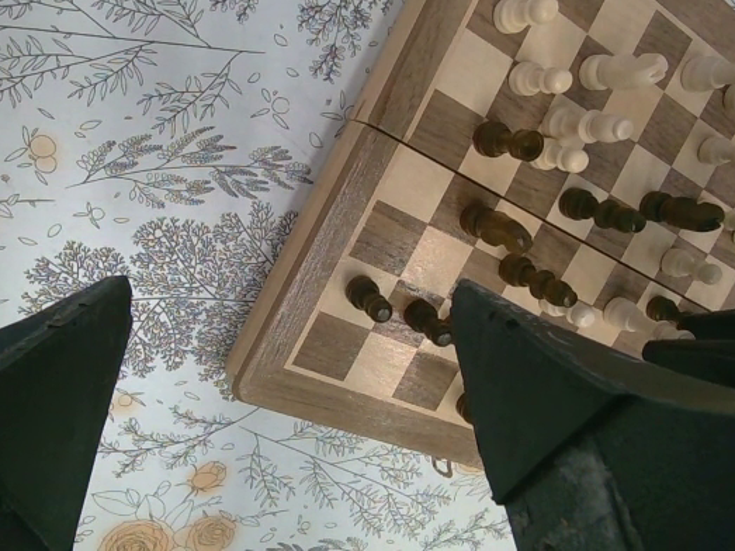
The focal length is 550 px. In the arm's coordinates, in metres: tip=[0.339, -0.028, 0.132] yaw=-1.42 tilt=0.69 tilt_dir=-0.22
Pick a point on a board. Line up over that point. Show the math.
Board: pixel (309, 357)
Where the gripper would land: (218, 204)
Gap right in the picture ≈ 0.039 m
Gap up in the picture ≈ -0.074 m
Picture right, in the arm's axes = (cos(yaw), sin(yaw)) = (cos(-1.42), sin(-1.42)) = (0.150, -0.989)
Picture up, in the arm's axes = (-sin(yaw), cos(yaw)) = (0.989, 0.150)
Move = gap right × picture right + gap up × picture up = 0.039 × (0.150, -0.989) + (-0.074) × (0.989, 0.150) = (-0.067, -0.050) m
Target = tip + move = (0.339, -0.028) + (-0.067, -0.050) = (0.272, -0.078) m
Length of the move = √((-0.067)² + (-0.050)²) = 0.084 m
Already lined up (within 0.02 m)? 0.084 ≥ 0.02, so no
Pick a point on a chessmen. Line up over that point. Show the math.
Chessmen: pixel (493, 139)
Where the gripper would land: (218, 204)
Gap right in the picture ≈ 0.120 m
Gap up in the picture ≈ 0.032 m
Picture right, in the arm's axes = (cos(yaw), sin(yaw)) = (cos(-1.42), sin(-1.42)) = (0.150, -0.989)
Picture up, in the arm's axes = (-sin(yaw), cos(yaw)) = (0.989, 0.150)
Move = gap right × picture right + gap up × picture up = 0.120 × (0.150, -0.989) + 0.032 × (0.989, 0.150) = (0.050, -0.114) m
Target = tip + move = (0.339, -0.028) + (0.050, -0.114) = (0.389, -0.142) m
Length of the move = √(0.050² + (-0.114)²) = 0.124 m
Already lined up (within 0.02 m)? 0.124 ≥ 0.02, so no
